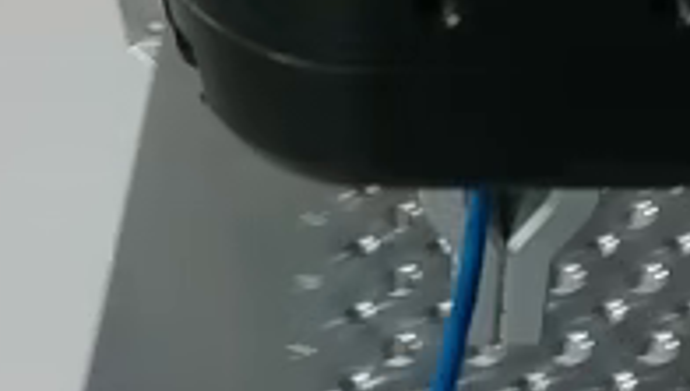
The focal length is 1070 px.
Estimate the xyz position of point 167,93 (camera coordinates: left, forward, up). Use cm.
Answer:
(5.0, 30.8, 2.8)

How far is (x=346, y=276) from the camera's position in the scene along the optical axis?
0.26 metres

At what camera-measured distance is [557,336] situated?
0.810ft

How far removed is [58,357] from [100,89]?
102mm

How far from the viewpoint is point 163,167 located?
29.0 cm

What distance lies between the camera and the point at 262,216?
0.908ft

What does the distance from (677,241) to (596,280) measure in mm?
24

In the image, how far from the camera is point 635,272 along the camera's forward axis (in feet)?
0.85

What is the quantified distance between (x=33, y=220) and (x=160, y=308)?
0.243 ft

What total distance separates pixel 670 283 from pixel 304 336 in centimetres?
9.0

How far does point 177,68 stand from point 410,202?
3.31 inches

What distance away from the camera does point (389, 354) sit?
24.7 cm

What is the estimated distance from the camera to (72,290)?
0.978 ft

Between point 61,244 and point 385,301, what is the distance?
0.342 ft

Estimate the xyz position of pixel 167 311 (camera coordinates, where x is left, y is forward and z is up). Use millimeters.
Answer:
(43, 259, -28)

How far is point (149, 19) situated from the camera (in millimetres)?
369

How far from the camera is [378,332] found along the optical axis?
0.25 metres

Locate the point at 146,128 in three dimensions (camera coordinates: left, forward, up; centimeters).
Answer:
(5.4, 29.9, 1.8)
